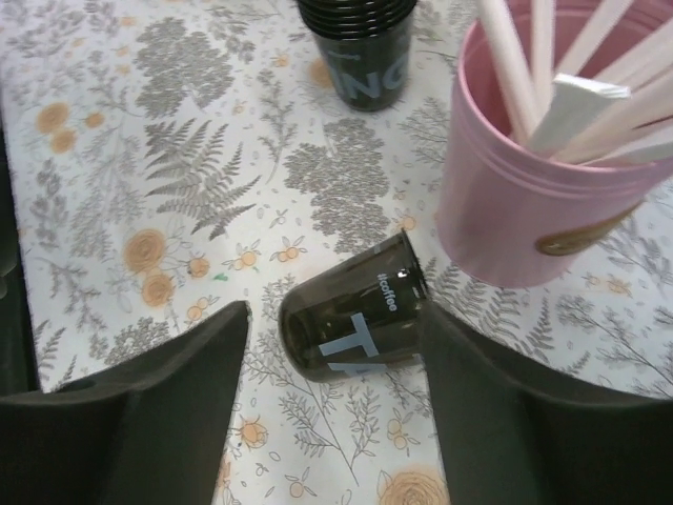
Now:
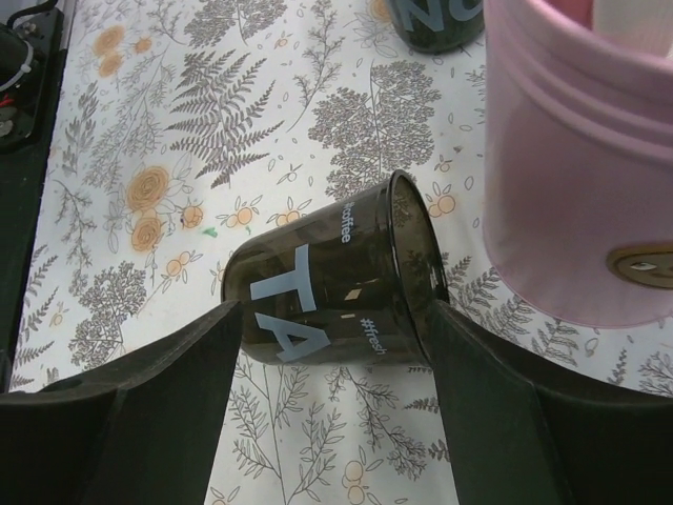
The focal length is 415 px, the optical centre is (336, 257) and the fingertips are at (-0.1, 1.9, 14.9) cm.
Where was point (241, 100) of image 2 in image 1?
[215, 162]
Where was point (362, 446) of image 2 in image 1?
[395, 407]
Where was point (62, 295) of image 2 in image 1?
[83, 361]
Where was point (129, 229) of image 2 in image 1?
[138, 289]
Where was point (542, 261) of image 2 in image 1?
[492, 252]
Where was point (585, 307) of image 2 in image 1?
[517, 276]
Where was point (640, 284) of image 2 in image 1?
[549, 254]
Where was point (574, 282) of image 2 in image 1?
[509, 261]
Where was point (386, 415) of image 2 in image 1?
[406, 381]
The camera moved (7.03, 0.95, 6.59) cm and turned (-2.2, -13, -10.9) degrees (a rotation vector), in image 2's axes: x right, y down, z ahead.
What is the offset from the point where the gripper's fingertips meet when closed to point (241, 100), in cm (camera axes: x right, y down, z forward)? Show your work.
Match in image 1: (215, 162)
Lens distortion: small
Corrected for the turn = (215, 162) rotated by (2.2, 13, 10.9) degrees = (332, 137)
Parallax in x = 332 - 241 = 91 px
Pixels from centre = 332 - 336 = -4 px
Depth = (focal length * move right - pixels from centre * move ahead) / parallax = (415 * 7.03 - (-4) * 6.59) / 91 = (2917.45 - (-26.36)) / 91 = 2943.81 / 91 = 32.3 cm
Right of the camera = (x - centre x) * depth / focal length = (241 - 336) * 32.3 / 415 = -7.4 cm
Down from the camera = (y - centre y) * depth / focal length = (100 - 257) * 32.3 / 415 = -12.2 cm
From the fingertips = (right, down, depth) - fingertips = (-7.4, -12.2, 32.3) - (-0.1, 1.9, 14.9) = (-7.3, -14.1, 17.4) cm
Between the fingers? no
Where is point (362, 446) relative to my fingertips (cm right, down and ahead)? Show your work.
Match in image 1: (395, 407)
Lens distortion: small
Corrected for the turn = (395, 407) rotated by (2.2, 13, 10.9) degrees = (464, 414)
Parallax in x = 464 - 362 = 102 px
Pixels from centre = 464 - 336 = 128 px
Depth = (focal length * move right - pixels from centre * move ahead) / parallax = (415 * 7.03 - 128 * 6.59) / 102 = (2917.45 - 843.52) / 102 = 2073.93 / 102 = 20.3 cm
Right of the camera = (x - centre x) * depth / focal length = (362 - 336) * 20.3 / 415 = 1.3 cm
Down from the camera = (y - centre y) * depth / focal length = (446 - 257) * 20.3 / 415 = 9.2 cm
From the fingertips = (right, down, depth) - fingertips = (1.3, 9.2, 20.3) - (-0.1, 1.9, 14.9) = (1.4, 7.3, 5.4) cm
Between the fingers? no
